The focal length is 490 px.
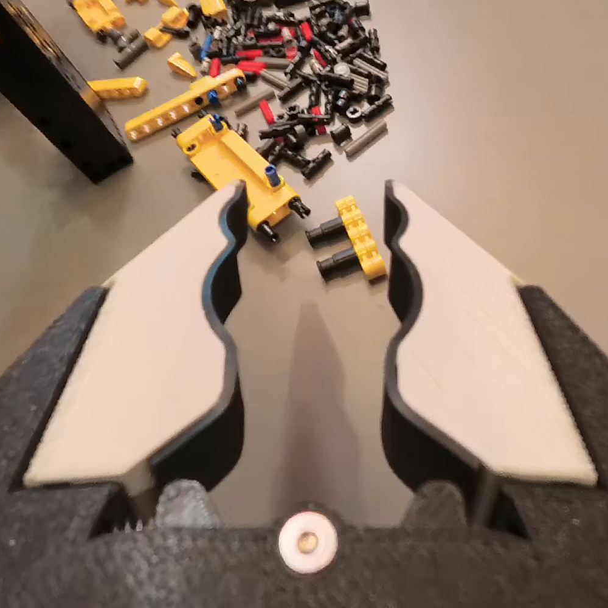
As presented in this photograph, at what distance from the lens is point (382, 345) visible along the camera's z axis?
0.574 ft

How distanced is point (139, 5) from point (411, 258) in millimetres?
338

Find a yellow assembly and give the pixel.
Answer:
(237, 174)

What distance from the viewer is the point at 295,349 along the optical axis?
0.184 m

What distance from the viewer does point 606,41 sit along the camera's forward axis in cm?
20.2

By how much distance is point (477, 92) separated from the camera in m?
0.210

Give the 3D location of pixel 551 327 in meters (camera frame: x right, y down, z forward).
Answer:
(0.043, 0.003, 0.085)

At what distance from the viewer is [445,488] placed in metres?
0.064

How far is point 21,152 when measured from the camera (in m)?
0.286

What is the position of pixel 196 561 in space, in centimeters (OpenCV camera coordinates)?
(-1.1, 2.6, 5.6)

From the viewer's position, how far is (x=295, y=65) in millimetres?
247

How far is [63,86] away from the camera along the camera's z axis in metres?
0.210
